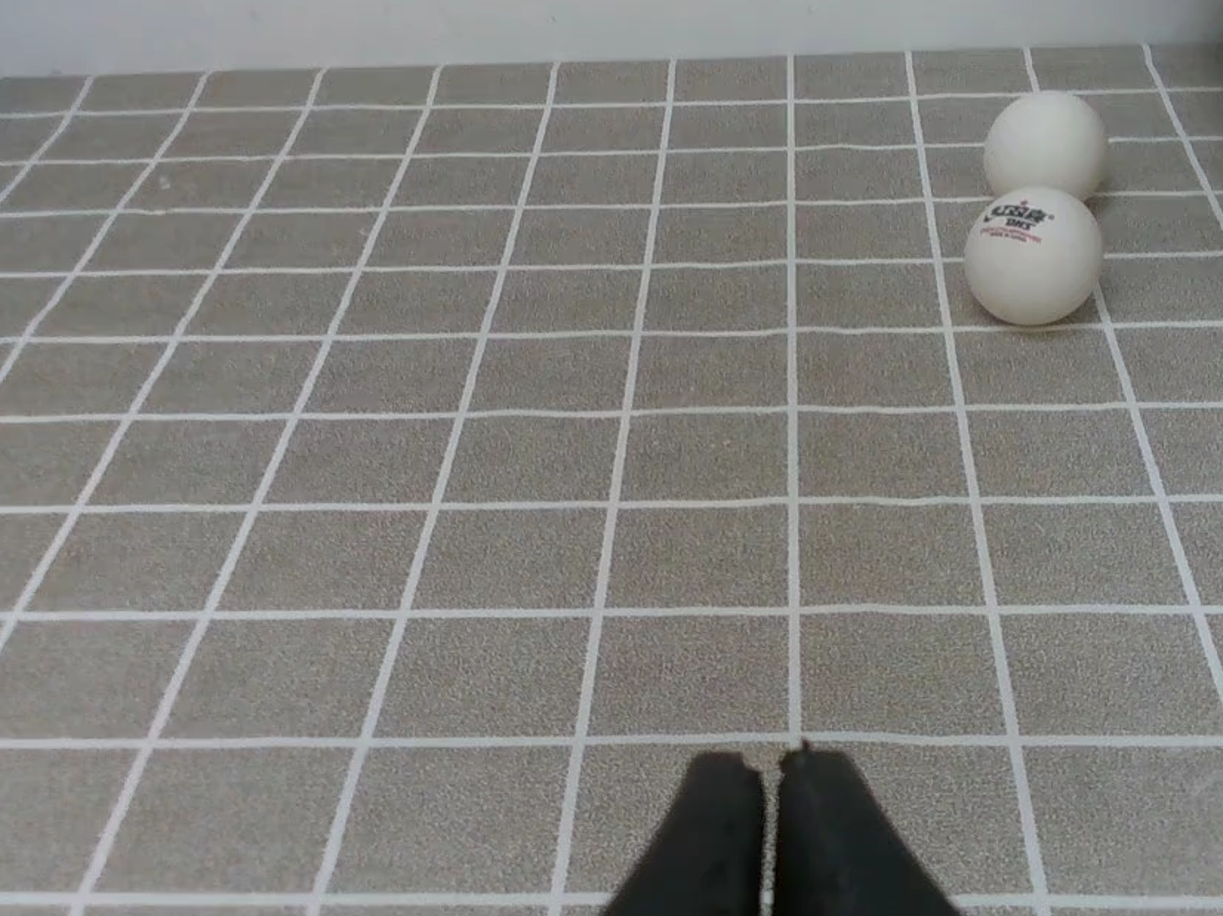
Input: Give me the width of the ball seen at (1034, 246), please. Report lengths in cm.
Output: That'd be about 4.1 cm.
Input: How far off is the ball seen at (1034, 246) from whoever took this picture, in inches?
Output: I'd say 15.8 in.
